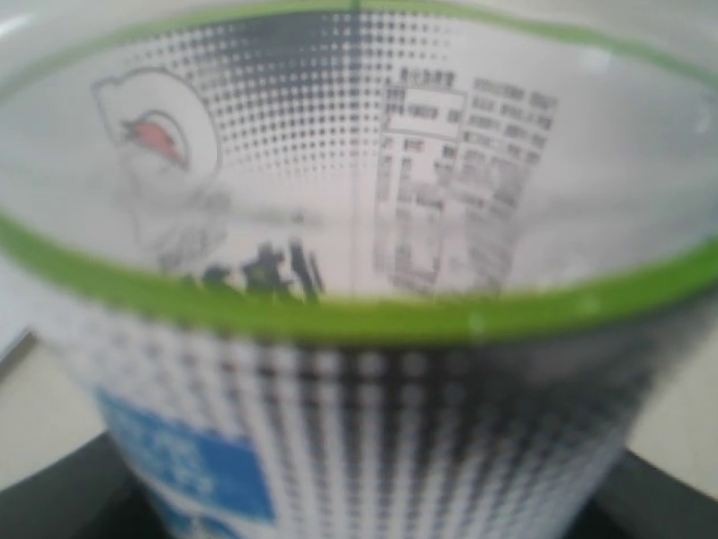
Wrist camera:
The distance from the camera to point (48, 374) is twenty-one centimetres.
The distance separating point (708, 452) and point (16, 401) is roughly twenty-three centimetres.
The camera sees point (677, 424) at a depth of eighteen centimetres.
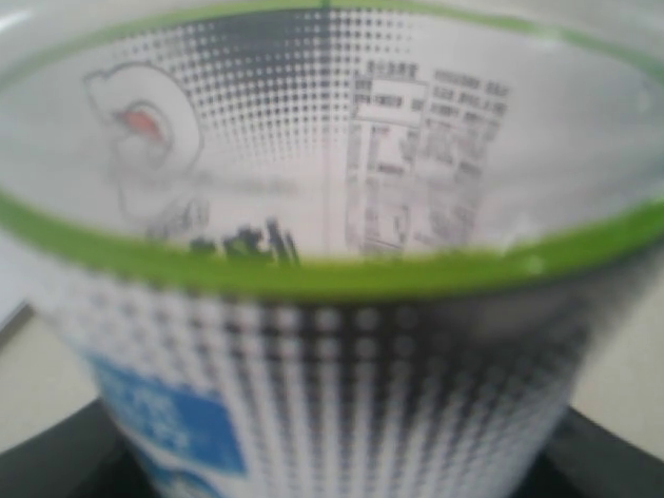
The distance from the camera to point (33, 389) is twenty centimetres.
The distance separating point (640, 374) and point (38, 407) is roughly twenty-one centimetres.
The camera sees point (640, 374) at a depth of eighteen centimetres.
